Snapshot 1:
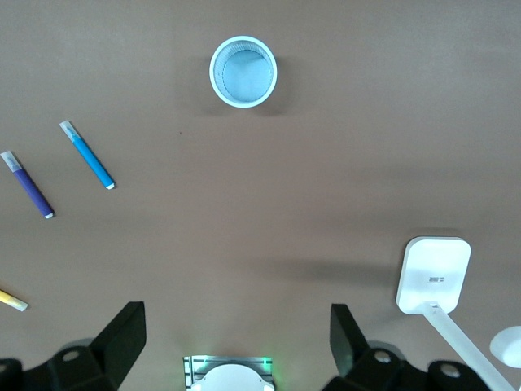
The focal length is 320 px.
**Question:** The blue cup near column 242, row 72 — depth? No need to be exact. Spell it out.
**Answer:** fifty centimetres

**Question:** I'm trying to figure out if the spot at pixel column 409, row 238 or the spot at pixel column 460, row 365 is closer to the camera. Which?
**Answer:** the spot at pixel column 460, row 365

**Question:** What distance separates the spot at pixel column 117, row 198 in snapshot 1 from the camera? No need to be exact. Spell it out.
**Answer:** fifty-seven centimetres

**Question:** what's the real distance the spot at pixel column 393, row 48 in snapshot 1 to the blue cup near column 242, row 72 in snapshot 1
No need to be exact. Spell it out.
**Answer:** twenty-four centimetres

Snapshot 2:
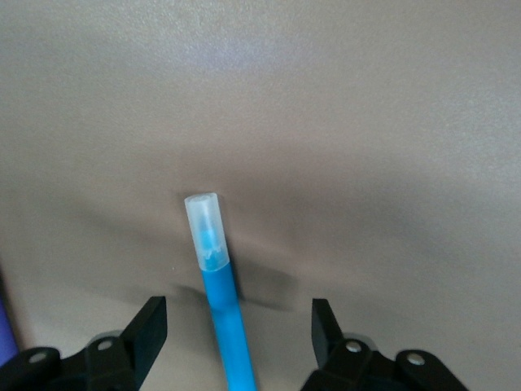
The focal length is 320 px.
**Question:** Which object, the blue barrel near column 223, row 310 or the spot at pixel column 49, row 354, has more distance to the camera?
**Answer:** the blue barrel near column 223, row 310

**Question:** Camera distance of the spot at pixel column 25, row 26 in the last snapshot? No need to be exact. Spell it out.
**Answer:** thirteen centimetres

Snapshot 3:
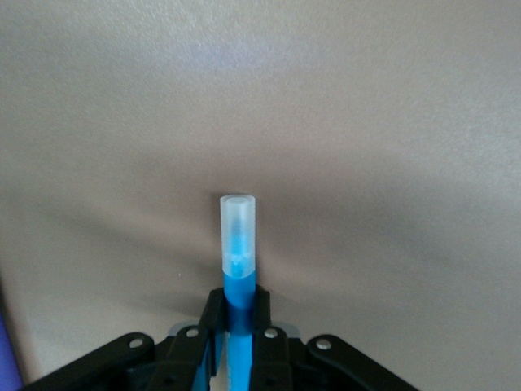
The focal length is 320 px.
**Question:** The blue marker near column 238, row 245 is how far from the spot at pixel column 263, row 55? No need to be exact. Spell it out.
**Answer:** eight centimetres

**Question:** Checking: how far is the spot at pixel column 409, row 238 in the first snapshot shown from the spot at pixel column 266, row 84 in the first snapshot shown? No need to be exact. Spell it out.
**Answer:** thirty-nine centimetres

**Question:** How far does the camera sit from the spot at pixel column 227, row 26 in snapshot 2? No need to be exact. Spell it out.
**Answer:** thirteen centimetres

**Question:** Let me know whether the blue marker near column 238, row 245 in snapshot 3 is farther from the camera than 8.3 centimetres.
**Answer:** yes

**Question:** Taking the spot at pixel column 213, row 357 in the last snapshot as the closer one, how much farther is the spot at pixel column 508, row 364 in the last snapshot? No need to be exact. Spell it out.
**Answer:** four centimetres

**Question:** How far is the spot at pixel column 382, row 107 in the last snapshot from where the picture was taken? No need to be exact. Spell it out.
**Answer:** thirteen centimetres

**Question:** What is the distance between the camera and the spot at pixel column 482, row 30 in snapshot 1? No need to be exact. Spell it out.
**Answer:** forty-nine centimetres

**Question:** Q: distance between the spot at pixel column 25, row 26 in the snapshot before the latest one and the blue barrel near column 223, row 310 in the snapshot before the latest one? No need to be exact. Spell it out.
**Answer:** fifteen centimetres

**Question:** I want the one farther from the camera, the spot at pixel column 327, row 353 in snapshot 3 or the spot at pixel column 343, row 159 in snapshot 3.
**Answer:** the spot at pixel column 343, row 159 in snapshot 3

